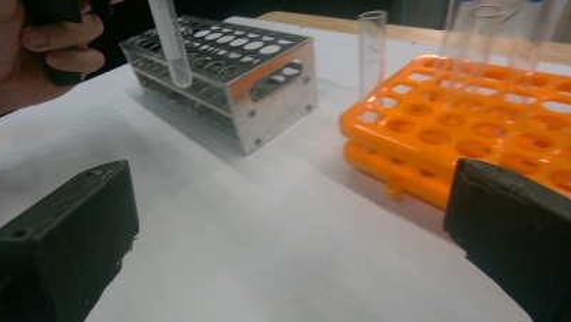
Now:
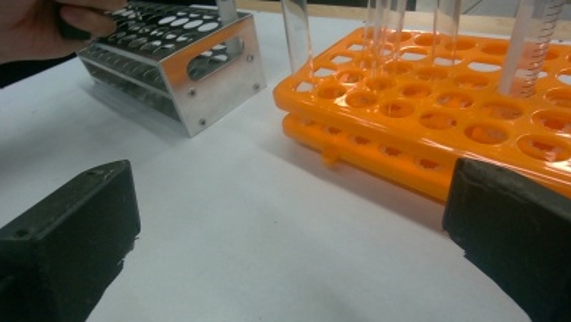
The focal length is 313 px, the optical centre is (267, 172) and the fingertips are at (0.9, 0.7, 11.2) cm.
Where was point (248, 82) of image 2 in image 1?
[302, 103]
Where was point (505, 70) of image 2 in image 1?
out of view
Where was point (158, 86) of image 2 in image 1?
[215, 104]
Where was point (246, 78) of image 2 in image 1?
[300, 98]
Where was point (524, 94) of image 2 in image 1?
out of view
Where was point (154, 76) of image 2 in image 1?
[212, 94]
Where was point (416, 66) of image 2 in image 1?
[487, 102]
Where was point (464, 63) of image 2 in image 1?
[537, 102]
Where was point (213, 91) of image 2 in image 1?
[270, 111]
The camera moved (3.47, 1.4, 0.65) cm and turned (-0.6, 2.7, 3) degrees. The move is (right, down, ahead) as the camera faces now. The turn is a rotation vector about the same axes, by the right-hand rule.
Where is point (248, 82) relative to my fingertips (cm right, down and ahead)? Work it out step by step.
Same point in image 1: (302, 103)
Lens distortion: small
With the camera's turn undone = (302, 103) rotated by (0.6, -2.7, -3) degrees = (283, 98)
Disparity in x = 283 - 248 = 35 px
Pixels from centre = 283 - 267 = 16 px
Depth = (focal length × move right - pixels from centre × move ahead) / disparity = (313 × 3.47 - 16 × 0.65) / 35 = (1086.11 - 10.4) / 35 = 1075.71 / 35 = 30.7 cm
Right of the camera = (x - centre x) × depth / focal length = (248 - 267) × 30.7 / 313 = -1.9 cm
Down from the camera = (y - centre y) × depth / focal length = (82 - 172) × 30.7 / 313 = -8.8 cm
From the fingertips = (right, down, depth) - fingertips = (-1.9, -8.8, 30.7) - (0.9, 0.7, 11.2) = (-2.8, -9.5, 19.5) cm
Between the fingers? no
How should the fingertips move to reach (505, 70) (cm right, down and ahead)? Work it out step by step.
Same point in image 1: out of view, so can't triangulate
Depth by eye ≈ 16.4 cm
Right of the camera = (x - centre x) × depth / focal length = (505 - 267) × 16.4 / 313 = 12.5 cm
Down from the camera = (y - centre y) × depth / focal length = (70 - 172) × 16.4 / 313 = -5.3 cm
From the fingertips = (right, down, depth) - fingertips = (12.5, -5.3, 16.4) - (0.9, 0.7, 11.2) = (11.6, -6.0, 5.2) cm
Between the fingers? no
